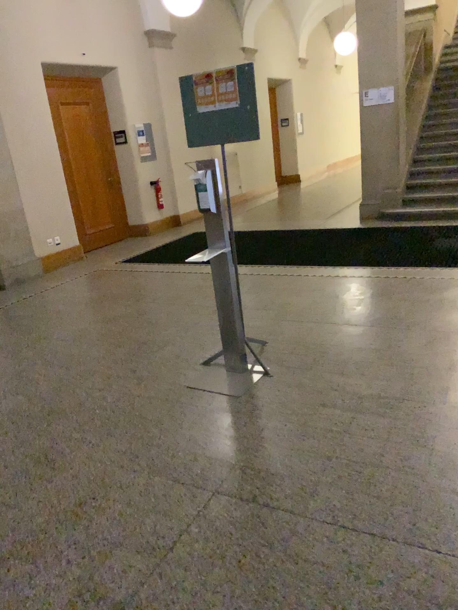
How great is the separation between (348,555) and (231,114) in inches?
90.2

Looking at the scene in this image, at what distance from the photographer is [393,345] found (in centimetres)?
335

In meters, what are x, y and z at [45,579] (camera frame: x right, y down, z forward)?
(-0.66, 1.02, 1.84)

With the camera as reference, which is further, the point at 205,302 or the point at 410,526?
the point at 205,302

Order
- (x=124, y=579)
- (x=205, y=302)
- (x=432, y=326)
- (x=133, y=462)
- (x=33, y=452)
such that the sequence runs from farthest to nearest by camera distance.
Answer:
(x=205, y=302), (x=432, y=326), (x=33, y=452), (x=133, y=462), (x=124, y=579)

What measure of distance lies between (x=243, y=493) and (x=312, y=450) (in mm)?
421

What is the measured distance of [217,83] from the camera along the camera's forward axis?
2906 millimetres

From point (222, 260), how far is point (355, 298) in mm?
1730

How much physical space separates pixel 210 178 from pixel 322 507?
178cm

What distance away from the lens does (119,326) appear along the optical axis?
171 inches

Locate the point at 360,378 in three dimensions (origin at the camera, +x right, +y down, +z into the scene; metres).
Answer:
(0.78, 0.48, 2.98)

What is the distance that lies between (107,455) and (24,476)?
1.33ft

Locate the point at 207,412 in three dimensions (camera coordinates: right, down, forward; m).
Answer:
(-0.11, 0.64, 2.83)

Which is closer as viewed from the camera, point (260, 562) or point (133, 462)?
point (260, 562)

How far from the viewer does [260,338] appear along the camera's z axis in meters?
3.72

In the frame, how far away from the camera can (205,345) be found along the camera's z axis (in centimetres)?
374

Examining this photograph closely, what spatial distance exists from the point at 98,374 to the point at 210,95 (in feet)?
6.43

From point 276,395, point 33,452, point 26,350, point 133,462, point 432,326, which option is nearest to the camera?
point 133,462

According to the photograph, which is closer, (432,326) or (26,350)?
(432,326)

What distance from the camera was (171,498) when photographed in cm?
218

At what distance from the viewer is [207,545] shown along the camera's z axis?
1.89 m

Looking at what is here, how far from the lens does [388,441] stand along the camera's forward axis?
93.4 inches

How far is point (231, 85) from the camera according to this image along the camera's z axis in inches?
112
